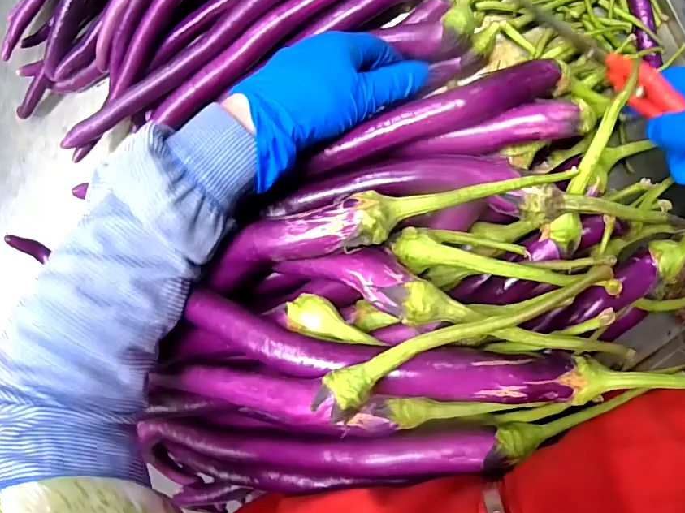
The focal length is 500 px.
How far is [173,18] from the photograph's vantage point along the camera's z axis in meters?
0.364

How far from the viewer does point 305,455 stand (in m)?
0.288

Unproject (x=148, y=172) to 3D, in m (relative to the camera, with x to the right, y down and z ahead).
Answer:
(-0.096, -0.037, 0.227)

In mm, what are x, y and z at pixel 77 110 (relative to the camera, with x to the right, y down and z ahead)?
(-271, -131, 432)

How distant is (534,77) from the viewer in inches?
11.11

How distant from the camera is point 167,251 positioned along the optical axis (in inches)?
9.24

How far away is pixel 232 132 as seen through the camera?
243 millimetres

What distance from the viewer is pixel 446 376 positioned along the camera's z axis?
8.57 inches

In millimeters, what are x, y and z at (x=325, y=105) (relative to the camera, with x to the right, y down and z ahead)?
(-11, -80, 260)

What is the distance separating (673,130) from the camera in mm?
240

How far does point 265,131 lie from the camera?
0.244 m

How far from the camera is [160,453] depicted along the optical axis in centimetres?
41.4
